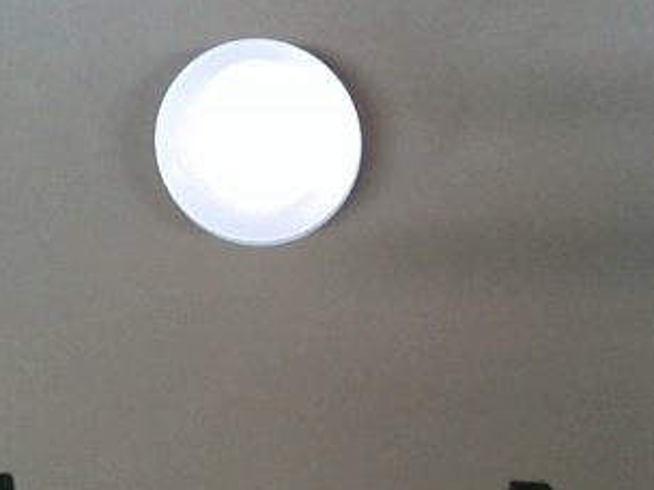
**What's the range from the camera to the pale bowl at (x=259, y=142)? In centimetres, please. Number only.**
51.6

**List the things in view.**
White round dish-like object, grey-brown surface, dark gripper tips

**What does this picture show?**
A bright white round object, like a bowl or plate, sits on a plain grey-brown surface, with dark tips at the bottom edge.

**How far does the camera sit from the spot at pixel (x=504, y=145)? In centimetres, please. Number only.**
52.0

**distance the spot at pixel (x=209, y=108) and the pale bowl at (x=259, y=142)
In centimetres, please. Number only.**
3.7

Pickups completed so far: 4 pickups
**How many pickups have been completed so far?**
4 pickups have been completed so far.

